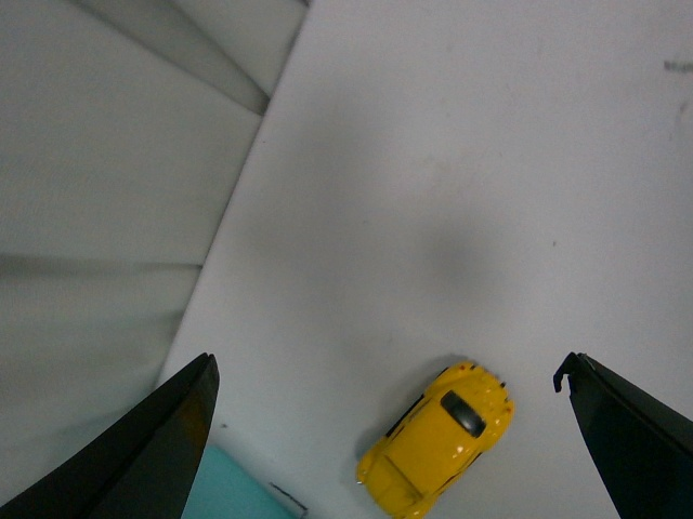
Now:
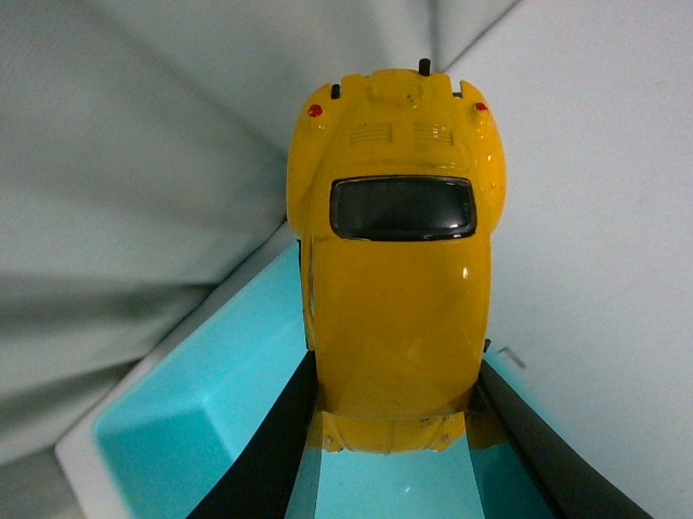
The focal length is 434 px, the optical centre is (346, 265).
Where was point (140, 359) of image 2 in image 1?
out of view
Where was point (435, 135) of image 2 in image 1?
moved
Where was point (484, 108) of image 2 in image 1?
moved
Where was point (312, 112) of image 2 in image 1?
moved
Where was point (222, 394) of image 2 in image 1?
out of view
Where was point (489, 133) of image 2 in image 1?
moved
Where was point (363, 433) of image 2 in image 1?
moved
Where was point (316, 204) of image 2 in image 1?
moved
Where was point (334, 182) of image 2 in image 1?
moved
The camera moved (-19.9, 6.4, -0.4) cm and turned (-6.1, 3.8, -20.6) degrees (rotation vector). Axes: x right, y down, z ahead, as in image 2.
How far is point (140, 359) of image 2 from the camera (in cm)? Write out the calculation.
Same point in image 1: out of view, so can't triangulate
Depth ~ 38.6 cm
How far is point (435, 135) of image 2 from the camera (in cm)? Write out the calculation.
Same point in image 1: it moved, so can't triangulate
Depth ~ 8.1 cm
